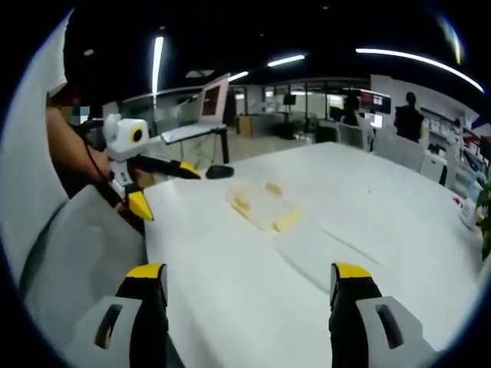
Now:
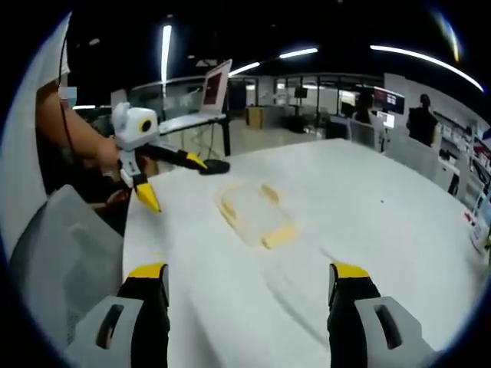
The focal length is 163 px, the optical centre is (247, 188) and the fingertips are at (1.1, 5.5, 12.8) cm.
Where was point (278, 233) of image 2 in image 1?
[285, 219]
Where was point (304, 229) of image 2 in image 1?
[307, 215]
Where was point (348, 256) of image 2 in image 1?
[348, 235]
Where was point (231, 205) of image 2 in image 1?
[244, 199]
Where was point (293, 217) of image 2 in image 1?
[297, 207]
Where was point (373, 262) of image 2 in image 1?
[370, 241]
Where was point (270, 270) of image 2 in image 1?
[283, 247]
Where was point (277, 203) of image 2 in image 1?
[281, 197]
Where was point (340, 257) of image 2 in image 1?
[342, 236]
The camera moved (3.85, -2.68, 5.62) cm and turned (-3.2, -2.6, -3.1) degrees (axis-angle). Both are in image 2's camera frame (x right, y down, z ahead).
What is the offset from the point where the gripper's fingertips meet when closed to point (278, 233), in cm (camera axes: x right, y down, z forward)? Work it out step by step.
Match in image 1: (285, 219)
Lens distortion: small
Without the rotation = (285, 219) rotated by (3.2, 2.6, 3.1) degrees = (291, 212)
Disparity in y = 212 - 233 = -21 px
Pixels from centre = 212 - 188 = 24 px
Depth = (focal length * move down - pixels from centre * move ahead) / disparity = (163 * (-2.68) - 24 * 5.62) / (-21) = (-436.84 - 134.88) / (-21) = -571.72 / (-21) = 27.2 cm
Right of the camera ≈ 5.2 cm
Down from the camera ≈ 7.8 cm
From the fingertips = (right, down, depth) - fingertips = (5.2, 7.8, 27.2) - (1.1, 5.5, 12.8) = (4.1, 2.3, 14.4) cm
If I closed now, would that point be between the fingertips? no
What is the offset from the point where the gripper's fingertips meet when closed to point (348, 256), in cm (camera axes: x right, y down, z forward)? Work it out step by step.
Match in image 1: (348, 235)
Lens distortion: too large to triangulate
Estimated depth ≈ 21.5 cm
Right of the camera ≈ 16.7 cm
Down from the camera ≈ 11.3 cm
From the fingertips = (right, down, depth) - fingertips = (16.7, 11.3, 21.5) - (1.1, 5.5, 12.8) = (15.6, 5.8, 8.7) cm
If I closed now, would that point be between the fingertips? no
